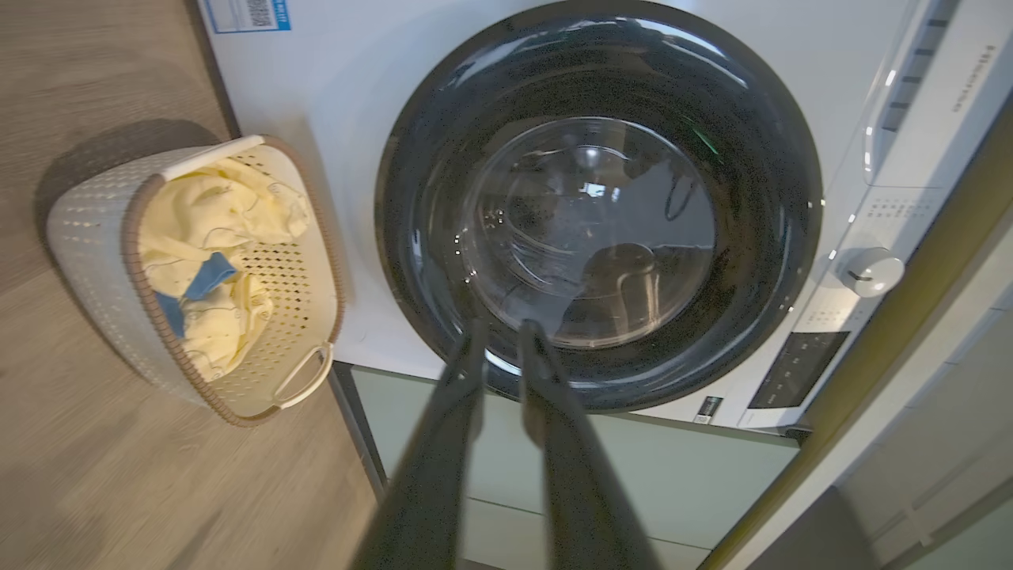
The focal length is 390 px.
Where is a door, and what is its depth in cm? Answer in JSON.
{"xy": [601, 206], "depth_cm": 45.6}
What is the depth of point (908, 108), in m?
0.328
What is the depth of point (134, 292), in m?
0.298
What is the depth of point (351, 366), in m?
0.719
